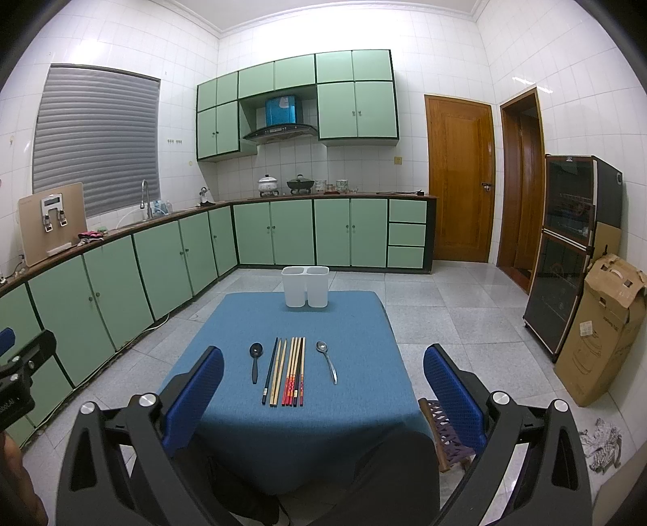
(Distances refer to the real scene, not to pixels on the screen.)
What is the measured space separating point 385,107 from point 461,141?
108.3 cm

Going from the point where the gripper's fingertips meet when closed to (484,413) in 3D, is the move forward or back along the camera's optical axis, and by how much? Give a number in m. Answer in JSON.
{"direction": "back", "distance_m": 0.066}

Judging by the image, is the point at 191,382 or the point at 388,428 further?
the point at 388,428

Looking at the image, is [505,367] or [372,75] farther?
[372,75]

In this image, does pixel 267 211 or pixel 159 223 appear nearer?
pixel 159 223

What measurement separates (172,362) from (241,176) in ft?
8.364

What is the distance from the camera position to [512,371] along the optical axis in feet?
3.343

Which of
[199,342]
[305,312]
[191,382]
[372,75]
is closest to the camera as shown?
[191,382]

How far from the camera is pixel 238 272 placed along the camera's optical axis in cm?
271.4

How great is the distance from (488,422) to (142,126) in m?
2.855

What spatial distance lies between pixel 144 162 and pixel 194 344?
87.77 inches

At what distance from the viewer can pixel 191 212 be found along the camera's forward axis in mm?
1943

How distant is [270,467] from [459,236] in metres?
3.056

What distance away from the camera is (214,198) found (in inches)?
120.20

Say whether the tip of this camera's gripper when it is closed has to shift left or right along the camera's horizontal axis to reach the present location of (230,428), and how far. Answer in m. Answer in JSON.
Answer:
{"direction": "left", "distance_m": 0.190}

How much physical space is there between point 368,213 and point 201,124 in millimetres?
2322

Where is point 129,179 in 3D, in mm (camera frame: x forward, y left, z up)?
(1650, 1809, 890)

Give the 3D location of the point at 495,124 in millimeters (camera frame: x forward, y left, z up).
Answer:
(2072, -2114, 1846)

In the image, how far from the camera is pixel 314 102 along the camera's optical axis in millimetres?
2469

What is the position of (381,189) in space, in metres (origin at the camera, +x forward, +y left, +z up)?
(2.732, -0.674, 1.000)

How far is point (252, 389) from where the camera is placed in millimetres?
487

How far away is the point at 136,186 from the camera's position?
176.0 cm

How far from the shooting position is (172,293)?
1.755 meters

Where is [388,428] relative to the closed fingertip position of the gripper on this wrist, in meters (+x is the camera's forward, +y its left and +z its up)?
(0.275, -0.124, -0.262)

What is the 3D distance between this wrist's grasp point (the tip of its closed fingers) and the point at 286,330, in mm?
608

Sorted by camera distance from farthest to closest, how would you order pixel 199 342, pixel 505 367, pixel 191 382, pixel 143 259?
1. pixel 143 259
2. pixel 505 367
3. pixel 199 342
4. pixel 191 382

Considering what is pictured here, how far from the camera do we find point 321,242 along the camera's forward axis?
8.348ft
